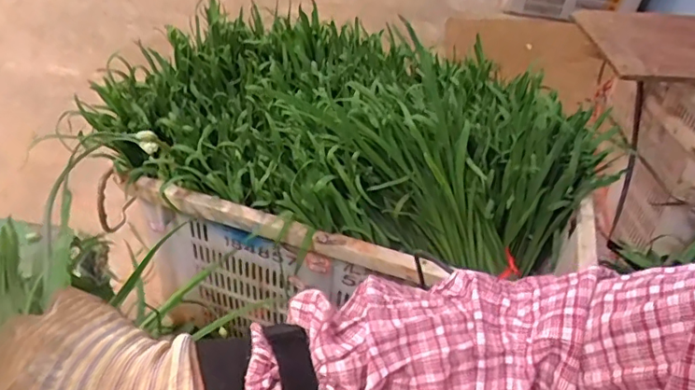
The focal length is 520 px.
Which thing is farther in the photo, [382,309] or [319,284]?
[319,284]

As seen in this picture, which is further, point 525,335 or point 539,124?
point 539,124

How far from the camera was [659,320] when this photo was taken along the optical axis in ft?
0.847

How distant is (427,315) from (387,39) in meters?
0.662

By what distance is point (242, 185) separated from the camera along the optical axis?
2.263 ft

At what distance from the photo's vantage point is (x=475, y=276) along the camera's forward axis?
13.34 inches

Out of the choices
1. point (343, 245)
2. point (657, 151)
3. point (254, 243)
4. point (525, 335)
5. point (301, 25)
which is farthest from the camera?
point (657, 151)

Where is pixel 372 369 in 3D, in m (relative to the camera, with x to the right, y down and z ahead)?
(0.014, 0.097, 0.293)

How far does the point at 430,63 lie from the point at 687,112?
1.519 ft

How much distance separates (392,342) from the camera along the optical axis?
308 mm

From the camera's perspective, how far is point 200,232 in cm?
75.8

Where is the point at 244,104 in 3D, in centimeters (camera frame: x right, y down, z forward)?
(-16.5, -14.4, 83.3)

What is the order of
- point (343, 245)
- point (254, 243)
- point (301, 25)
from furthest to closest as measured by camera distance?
1. point (301, 25)
2. point (254, 243)
3. point (343, 245)

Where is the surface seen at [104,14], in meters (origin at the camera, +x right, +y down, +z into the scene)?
(-0.944, -0.701, 1.993)

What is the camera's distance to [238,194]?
2.271 feet

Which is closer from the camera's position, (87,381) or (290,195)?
(87,381)

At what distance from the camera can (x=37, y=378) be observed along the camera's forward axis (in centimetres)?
25.6

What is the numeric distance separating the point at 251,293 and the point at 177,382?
1.729 feet

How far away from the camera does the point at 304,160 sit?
651 millimetres

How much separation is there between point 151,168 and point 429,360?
52.9 centimetres

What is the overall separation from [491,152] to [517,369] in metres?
0.520

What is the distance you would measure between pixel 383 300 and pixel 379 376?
0.161 feet

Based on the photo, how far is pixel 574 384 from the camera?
286 millimetres
